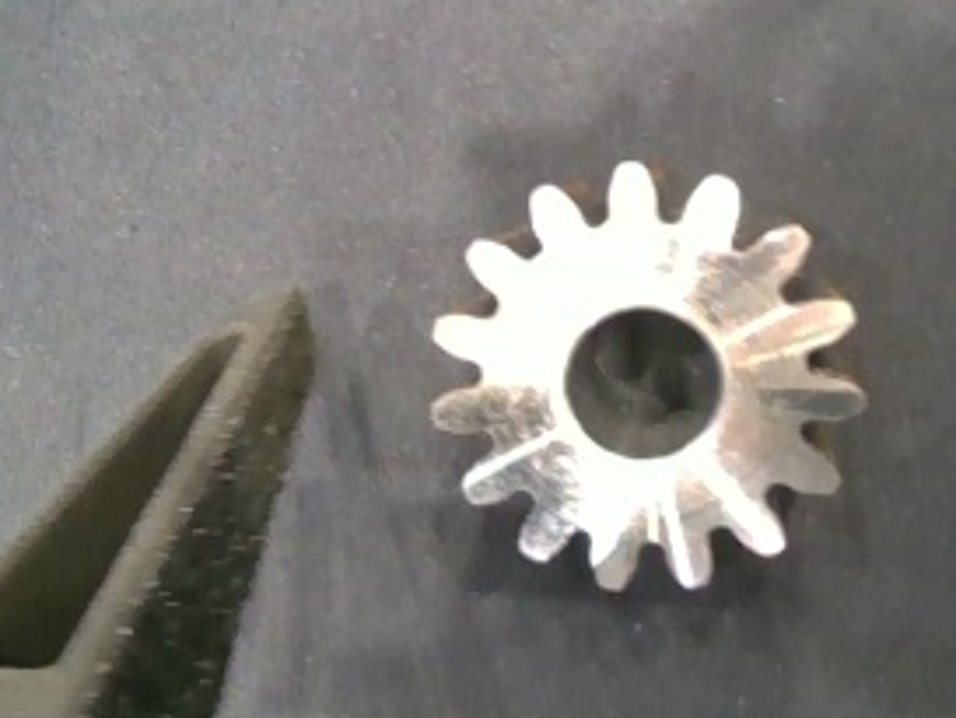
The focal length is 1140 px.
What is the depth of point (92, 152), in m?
0.137
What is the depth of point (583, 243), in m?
0.114
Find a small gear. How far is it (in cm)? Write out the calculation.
Position in the image: (646, 401)
Edges: (637, 165), (653, 540)
Apparent size = √((653 - 637)² + (540 - 165)²) = 375 px
Physical size ≈ 3.8 cm
Distance = focal length · physical size / apparent size = 1140 · 3.8 / 375 = 11.6 cm
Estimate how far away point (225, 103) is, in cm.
13.4
